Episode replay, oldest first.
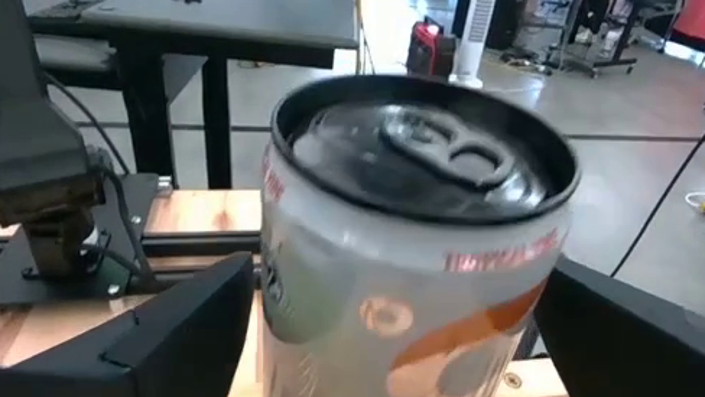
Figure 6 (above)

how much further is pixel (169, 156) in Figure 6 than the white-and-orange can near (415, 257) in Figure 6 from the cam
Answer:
The gap is 85.0 centimeters.
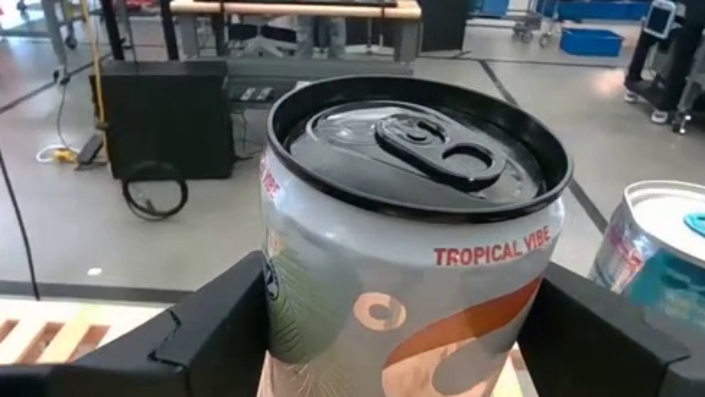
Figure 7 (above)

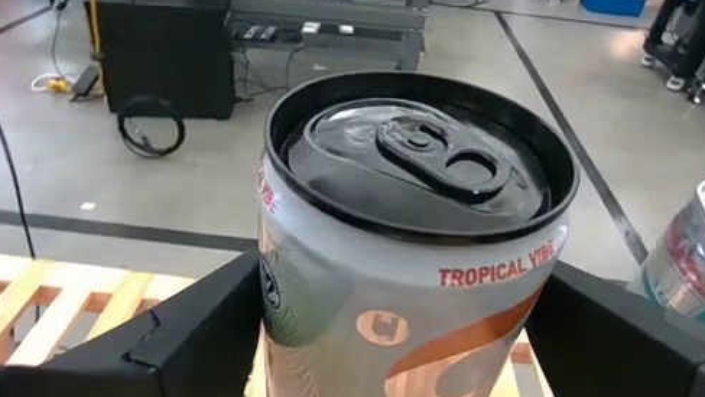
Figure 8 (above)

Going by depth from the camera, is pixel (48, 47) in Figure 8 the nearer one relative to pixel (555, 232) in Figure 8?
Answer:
nope
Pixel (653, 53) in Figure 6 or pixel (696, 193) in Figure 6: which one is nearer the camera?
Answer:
Pixel (696, 193) in Figure 6, I think.
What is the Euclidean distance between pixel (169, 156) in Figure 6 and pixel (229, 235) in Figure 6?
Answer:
About 47.4 centimeters, straight-line.
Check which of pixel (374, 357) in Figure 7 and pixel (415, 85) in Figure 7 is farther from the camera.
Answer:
That's pixel (415, 85) in Figure 7.
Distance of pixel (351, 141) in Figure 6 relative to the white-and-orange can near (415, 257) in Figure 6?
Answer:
Close to 2.6 centimeters.
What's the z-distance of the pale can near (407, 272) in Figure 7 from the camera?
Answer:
Estimated at 7.1 centimeters.
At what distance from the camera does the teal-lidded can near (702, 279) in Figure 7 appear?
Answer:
13.1 centimeters, roughly.
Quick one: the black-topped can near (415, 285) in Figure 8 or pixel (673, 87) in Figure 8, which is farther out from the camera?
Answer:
That would be pixel (673, 87) in Figure 8.
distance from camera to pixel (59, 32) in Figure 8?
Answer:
322.3 centimeters or so.
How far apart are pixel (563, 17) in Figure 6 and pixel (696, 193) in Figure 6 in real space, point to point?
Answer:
About 293.7 centimeters.
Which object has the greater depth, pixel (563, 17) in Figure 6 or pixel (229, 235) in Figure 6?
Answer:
I'd go with pixel (563, 17) in Figure 6.
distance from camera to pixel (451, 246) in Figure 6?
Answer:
I'd estimate 6.7 centimeters.
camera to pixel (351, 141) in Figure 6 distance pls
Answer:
It's 8.2 centimeters away.
